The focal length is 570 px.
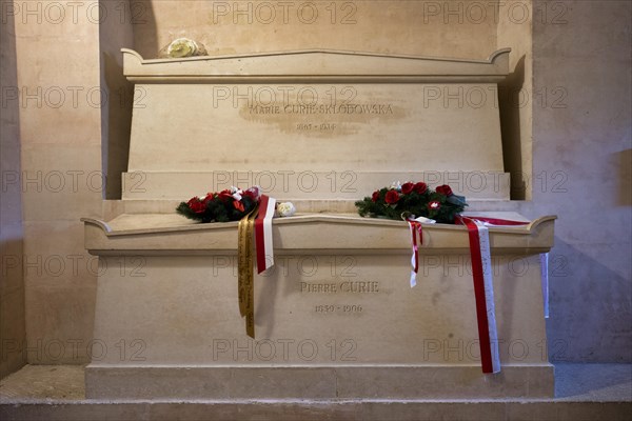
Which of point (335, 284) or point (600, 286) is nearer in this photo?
point (335, 284)

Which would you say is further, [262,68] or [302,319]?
[262,68]

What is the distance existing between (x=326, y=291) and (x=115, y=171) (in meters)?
2.31

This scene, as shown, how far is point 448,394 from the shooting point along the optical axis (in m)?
3.67

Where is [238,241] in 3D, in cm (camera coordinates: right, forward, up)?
(-49, 358, -20)

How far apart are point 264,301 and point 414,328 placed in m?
0.99

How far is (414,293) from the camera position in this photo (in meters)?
3.70

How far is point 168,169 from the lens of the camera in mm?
4648

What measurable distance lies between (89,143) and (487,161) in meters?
3.23

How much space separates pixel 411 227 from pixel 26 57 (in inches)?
132

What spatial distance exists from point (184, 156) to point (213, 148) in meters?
0.24

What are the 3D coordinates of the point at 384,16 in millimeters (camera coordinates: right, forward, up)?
(672, 5555, 1894)

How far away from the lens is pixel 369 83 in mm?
4789

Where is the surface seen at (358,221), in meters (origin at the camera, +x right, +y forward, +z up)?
(0.27, 3.61, -0.07)

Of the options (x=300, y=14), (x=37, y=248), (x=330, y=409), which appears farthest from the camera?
(x=300, y=14)

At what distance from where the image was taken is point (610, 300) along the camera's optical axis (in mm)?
4637

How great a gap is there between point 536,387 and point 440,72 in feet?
8.40

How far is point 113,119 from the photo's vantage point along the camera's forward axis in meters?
4.88

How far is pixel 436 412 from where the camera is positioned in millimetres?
3611

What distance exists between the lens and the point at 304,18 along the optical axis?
218 inches

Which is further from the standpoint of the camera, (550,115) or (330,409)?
(550,115)

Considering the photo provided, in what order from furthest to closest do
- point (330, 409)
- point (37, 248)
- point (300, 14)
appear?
point (300, 14) → point (37, 248) → point (330, 409)

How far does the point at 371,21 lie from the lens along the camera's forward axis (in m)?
5.55
